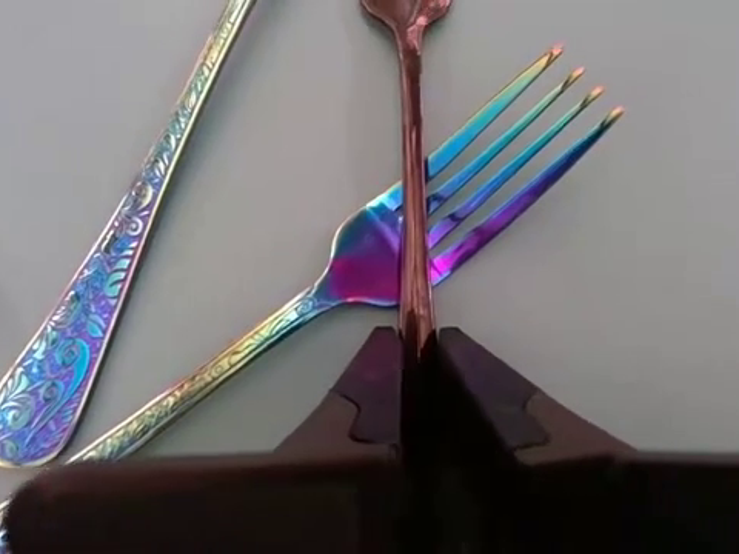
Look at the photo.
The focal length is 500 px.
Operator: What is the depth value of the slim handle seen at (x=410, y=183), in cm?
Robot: I'd estimate 11.3 centimeters.
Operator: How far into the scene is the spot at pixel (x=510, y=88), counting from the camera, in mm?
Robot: Roughly 122 millimeters from the viewpoint.
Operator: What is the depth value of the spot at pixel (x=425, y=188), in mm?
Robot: Roughly 114 millimeters.
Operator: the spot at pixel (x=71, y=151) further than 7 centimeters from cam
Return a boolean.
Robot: true
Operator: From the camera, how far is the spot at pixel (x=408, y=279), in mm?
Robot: 109 millimeters from the camera.
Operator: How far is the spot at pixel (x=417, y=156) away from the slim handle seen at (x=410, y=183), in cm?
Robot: About 0.7 centimeters, straight-line.
